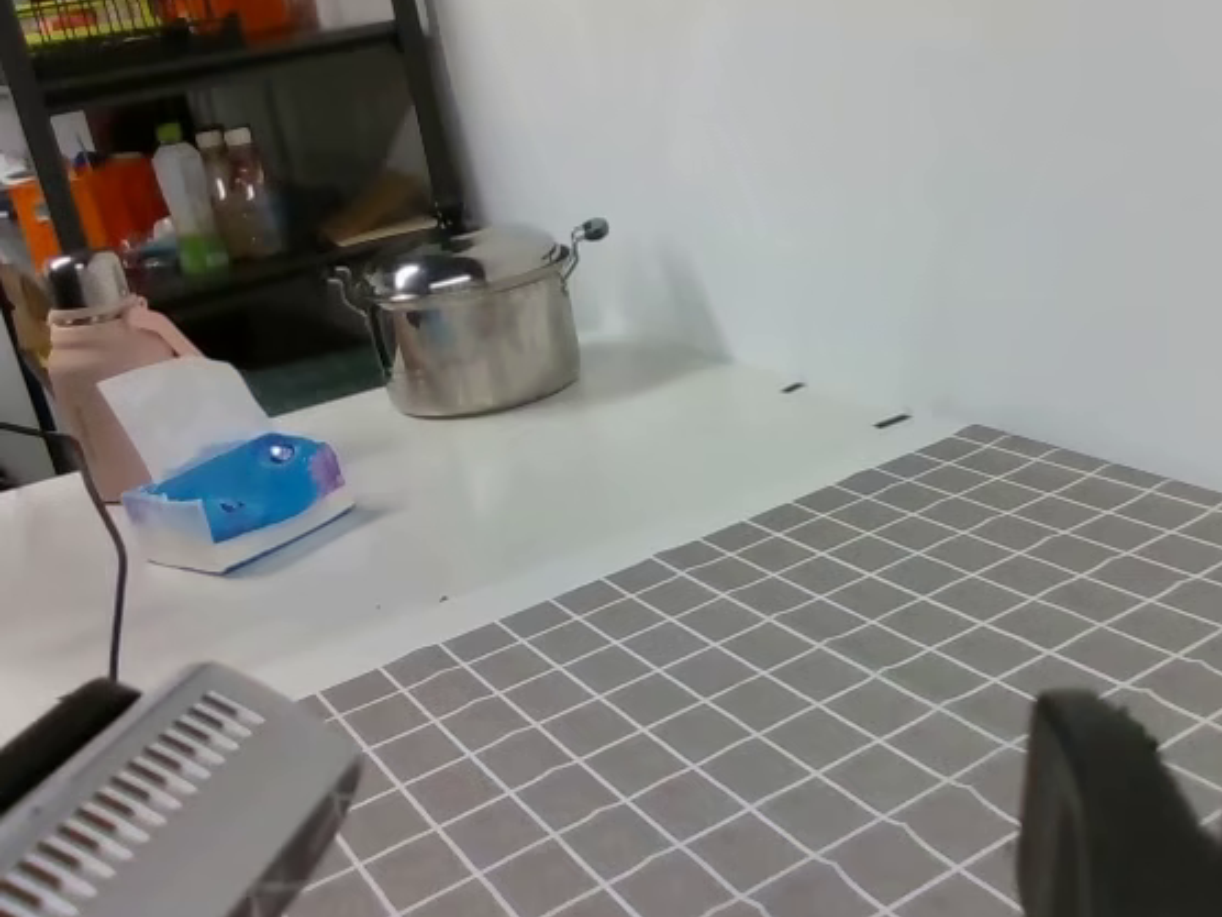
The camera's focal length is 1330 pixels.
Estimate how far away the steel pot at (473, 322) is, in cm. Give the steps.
True size ≈ 19.8 cm
Edges: (464, 233), (508, 408)
Apparent size = √((508 − 464)² + (408 − 233)²) = 180 px
Distance = focal length × true size / apparent size = 1330 × 19.8 / 180 = 146.3 cm
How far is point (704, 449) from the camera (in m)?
1.14
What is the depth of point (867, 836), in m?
0.60
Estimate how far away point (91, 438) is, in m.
1.16
